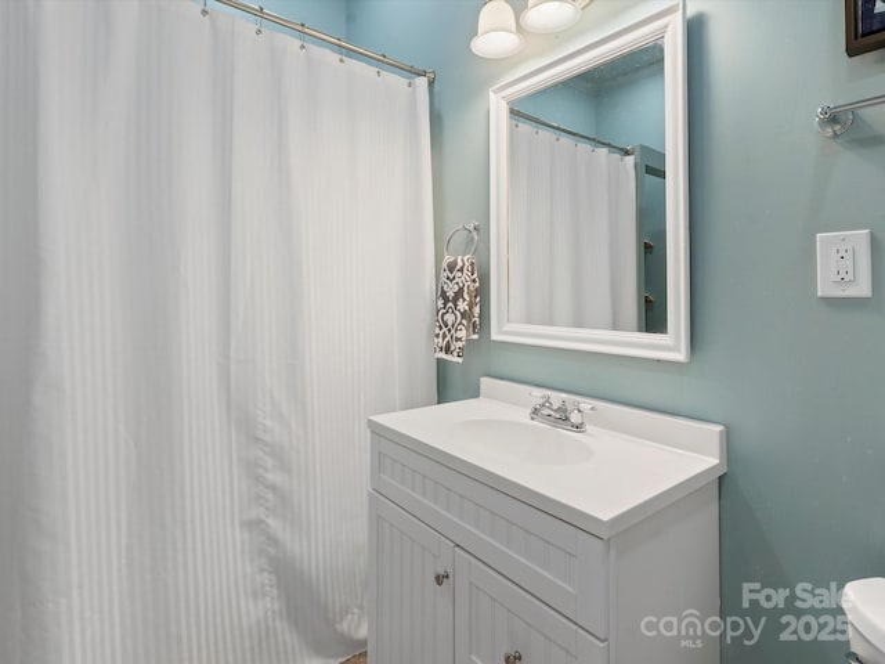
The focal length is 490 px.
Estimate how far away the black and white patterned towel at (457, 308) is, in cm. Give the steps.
Edges: (457, 255), (457, 362)
True size ~ 37.0 cm
Apparent size = 362 - 255 = 107 px
Distance = focal length * true size / apparent size = 490 * 37.0 / 107 = 169.4 cm
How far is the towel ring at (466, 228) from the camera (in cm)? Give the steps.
Edges: (445, 240), (478, 240)
True size ~ 12.0 cm
Apparent size = 478 - 445 = 33 px
Distance = focal length * true size / apparent size = 490 * 12.0 / 33 = 178.2 cm
